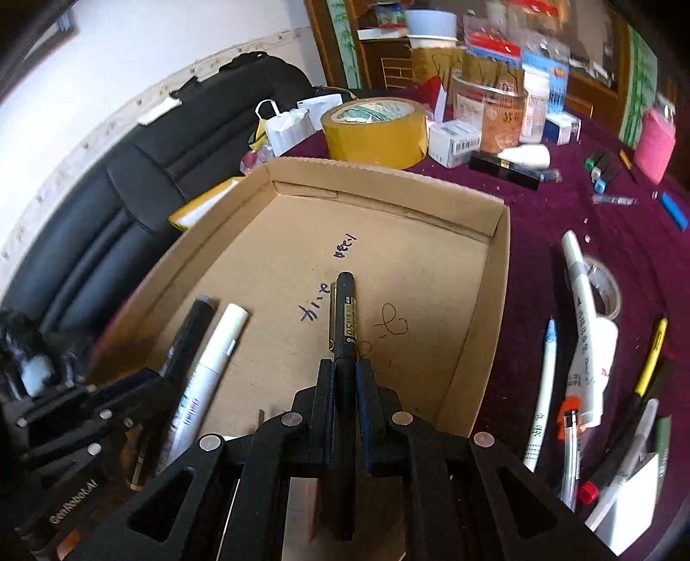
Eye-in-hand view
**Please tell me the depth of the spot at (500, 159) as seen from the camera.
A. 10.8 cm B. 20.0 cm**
B.

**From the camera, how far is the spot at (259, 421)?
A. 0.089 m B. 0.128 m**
B.

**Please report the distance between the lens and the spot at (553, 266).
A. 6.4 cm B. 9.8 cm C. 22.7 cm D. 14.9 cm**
D.

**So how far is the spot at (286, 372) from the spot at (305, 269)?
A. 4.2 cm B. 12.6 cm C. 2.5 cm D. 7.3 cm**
D.

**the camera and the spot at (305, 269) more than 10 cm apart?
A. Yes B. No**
A.

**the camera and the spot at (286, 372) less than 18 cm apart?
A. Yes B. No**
A.

